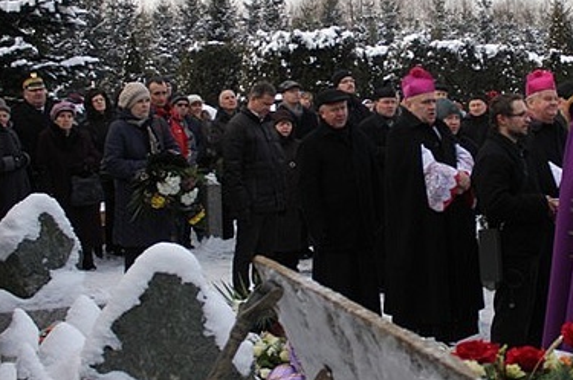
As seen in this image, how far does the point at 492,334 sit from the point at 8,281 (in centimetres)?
396

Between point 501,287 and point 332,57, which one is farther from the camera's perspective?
point 332,57

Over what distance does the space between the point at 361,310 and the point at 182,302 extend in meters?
2.22

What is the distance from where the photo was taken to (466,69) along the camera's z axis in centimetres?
2329

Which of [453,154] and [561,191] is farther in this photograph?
[453,154]

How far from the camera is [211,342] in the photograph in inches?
174

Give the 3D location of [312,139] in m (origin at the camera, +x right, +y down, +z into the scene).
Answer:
(0.18, -0.34, 6.71)

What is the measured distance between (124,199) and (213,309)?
5.27 meters

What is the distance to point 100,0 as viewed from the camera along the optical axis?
47.3 meters

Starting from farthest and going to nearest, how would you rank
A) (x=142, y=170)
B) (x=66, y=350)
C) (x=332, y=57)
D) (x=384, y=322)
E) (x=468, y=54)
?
(x=468, y=54), (x=332, y=57), (x=142, y=170), (x=66, y=350), (x=384, y=322)

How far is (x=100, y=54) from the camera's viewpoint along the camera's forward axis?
126 ft

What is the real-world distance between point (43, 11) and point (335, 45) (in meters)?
6.90

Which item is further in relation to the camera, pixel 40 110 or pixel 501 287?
pixel 40 110

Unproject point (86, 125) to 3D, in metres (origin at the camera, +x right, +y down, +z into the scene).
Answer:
(-2.24, -0.73, 11.47)

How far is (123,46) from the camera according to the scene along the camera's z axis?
4125cm

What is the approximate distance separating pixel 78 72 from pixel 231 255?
14.5 ft

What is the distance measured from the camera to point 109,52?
131 ft

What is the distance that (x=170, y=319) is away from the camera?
4.41 m

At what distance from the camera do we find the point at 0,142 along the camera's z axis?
28.9 feet

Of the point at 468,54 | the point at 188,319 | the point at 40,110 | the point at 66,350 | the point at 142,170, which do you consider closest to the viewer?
the point at 188,319

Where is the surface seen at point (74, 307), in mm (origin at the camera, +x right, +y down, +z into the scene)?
(-1347, 747, 6603)

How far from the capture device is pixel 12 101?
13.6 m

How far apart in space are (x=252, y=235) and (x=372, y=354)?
6492 millimetres
